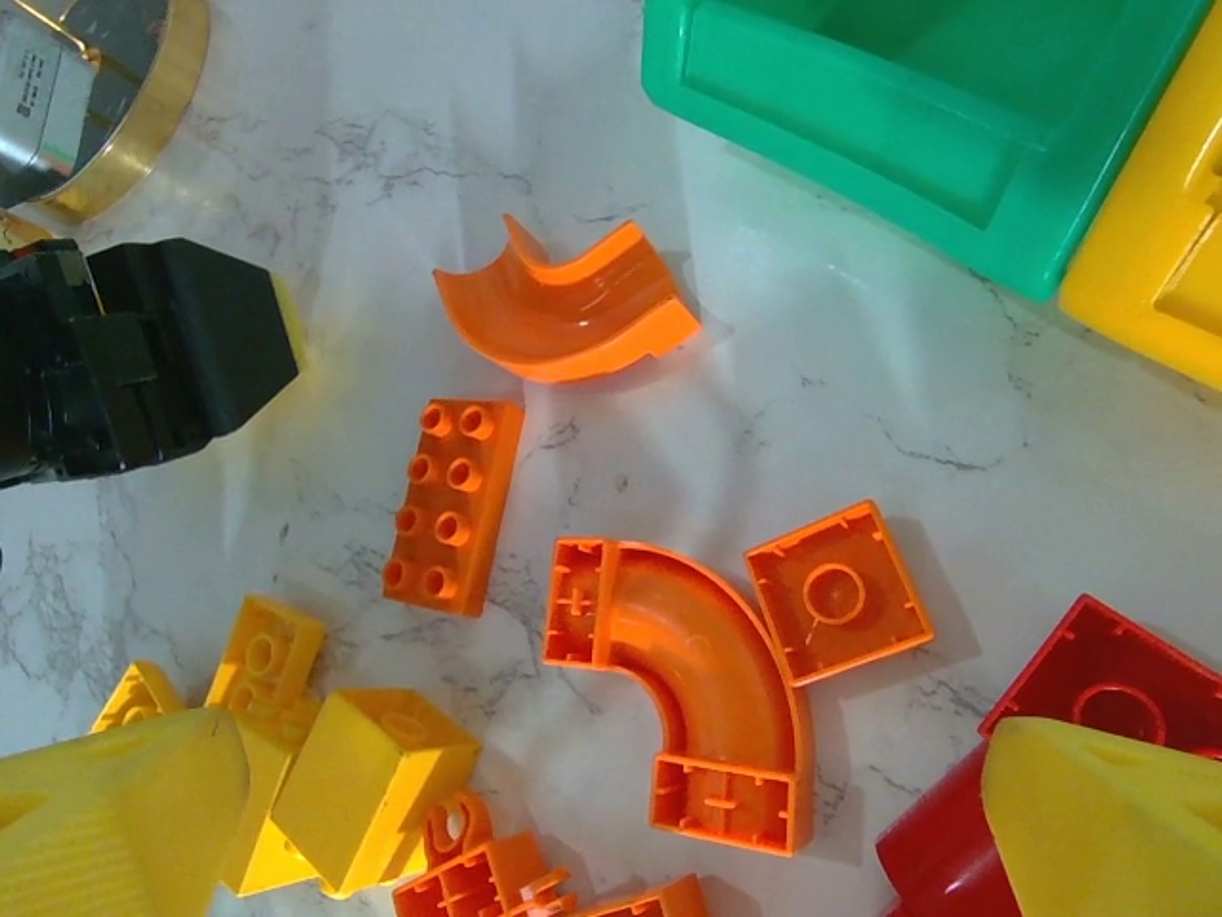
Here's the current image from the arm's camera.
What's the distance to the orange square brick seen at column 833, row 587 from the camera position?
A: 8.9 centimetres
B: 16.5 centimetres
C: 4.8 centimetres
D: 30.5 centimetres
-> B: 16.5 centimetres
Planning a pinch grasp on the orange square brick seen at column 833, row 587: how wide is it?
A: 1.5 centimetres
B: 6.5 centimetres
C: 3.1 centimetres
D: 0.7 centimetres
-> C: 3.1 centimetres
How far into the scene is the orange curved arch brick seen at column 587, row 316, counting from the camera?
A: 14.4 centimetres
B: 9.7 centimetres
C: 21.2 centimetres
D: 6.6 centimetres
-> C: 21.2 centimetres
